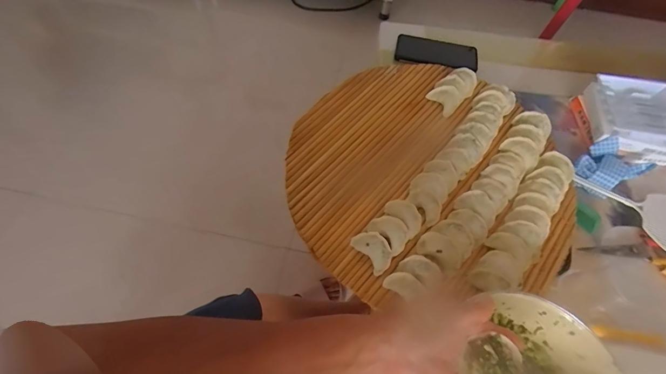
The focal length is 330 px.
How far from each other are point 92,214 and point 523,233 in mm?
1109

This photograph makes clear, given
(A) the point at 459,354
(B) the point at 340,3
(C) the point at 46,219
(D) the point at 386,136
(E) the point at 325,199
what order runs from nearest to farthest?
(A) the point at 459,354
(E) the point at 325,199
(D) the point at 386,136
(C) the point at 46,219
(B) the point at 340,3

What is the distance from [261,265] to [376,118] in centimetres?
64.6

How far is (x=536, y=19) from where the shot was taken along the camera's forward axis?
5.786ft

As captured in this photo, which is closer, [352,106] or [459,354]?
[459,354]

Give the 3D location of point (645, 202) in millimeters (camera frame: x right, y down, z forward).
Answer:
(495, 24, 530)

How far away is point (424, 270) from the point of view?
412 millimetres

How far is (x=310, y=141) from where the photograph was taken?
52.2 centimetres

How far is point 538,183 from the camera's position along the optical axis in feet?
1.578

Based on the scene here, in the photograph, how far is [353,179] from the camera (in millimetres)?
494

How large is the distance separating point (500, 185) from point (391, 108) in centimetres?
21.0

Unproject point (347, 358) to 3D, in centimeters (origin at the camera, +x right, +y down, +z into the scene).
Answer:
(1.1, 12.7, 24.7)

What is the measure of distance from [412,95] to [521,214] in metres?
0.261

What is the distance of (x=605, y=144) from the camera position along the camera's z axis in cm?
55.1

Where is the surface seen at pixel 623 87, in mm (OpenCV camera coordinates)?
(515, -178, 594)

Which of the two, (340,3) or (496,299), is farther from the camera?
(340,3)

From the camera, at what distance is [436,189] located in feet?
1.542

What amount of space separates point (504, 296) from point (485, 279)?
4.3cm

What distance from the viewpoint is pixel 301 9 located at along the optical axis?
1634 millimetres

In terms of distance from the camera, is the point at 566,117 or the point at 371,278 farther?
the point at 566,117

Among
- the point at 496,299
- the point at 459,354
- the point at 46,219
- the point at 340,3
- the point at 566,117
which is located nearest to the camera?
the point at 459,354

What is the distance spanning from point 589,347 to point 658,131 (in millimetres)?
416

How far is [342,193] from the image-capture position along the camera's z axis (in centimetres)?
48.0
